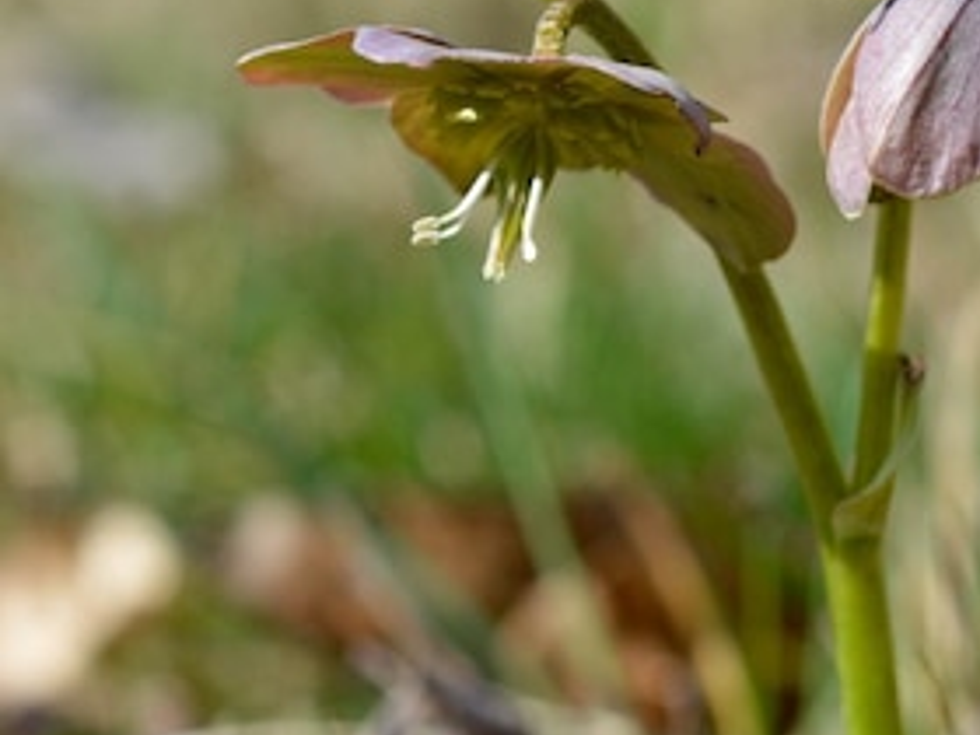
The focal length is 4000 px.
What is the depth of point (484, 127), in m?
0.27
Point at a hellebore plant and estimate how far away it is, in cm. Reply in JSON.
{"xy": [890, 138], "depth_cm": 25.5}
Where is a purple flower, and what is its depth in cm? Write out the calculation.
Position in the image: (540, 138)
Endpoints: (253, 54), (792, 215)
Size in the image = sqrt((792 - 253)**2 + (215 - 54)**2) = 563 px
Real size ~ 3.7 cm
Distance = focal length * real size / size in the image = 4000 * 3.7 / 563 = 26.3 cm
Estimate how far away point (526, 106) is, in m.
0.26
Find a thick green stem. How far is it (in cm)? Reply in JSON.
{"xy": [866, 715], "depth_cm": 27.8}
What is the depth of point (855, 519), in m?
0.27
